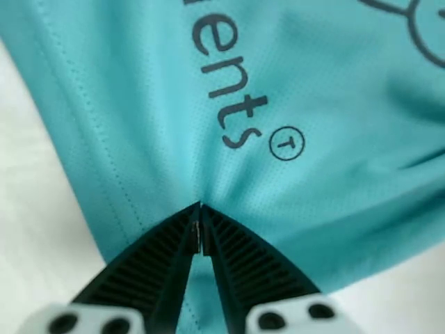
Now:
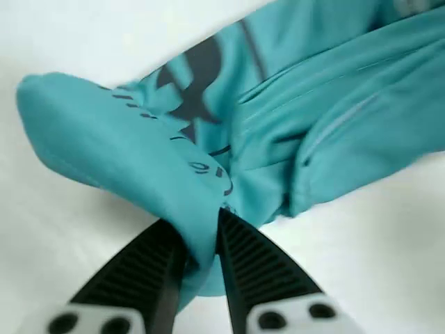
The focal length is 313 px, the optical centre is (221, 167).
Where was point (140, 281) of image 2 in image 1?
on the gripper
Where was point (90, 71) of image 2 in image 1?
out of view
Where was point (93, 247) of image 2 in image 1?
[26, 203]
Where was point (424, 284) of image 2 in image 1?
out of view
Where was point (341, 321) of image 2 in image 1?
on the gripper
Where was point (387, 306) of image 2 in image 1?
out of view
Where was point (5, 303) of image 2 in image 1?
out of view
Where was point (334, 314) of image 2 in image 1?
on the gripper
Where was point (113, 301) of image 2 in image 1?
on the gripper
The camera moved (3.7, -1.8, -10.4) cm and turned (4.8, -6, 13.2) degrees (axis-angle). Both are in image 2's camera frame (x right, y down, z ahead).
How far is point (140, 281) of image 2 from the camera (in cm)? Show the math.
Match in image 1: it moves with the camera, so can't triangulate
Depth by eye ≈ 8.8 cm
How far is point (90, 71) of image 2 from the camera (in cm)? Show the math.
Match in image 1: out of view, so can't triangulate
Depth by eye ≈ 20.3 cm
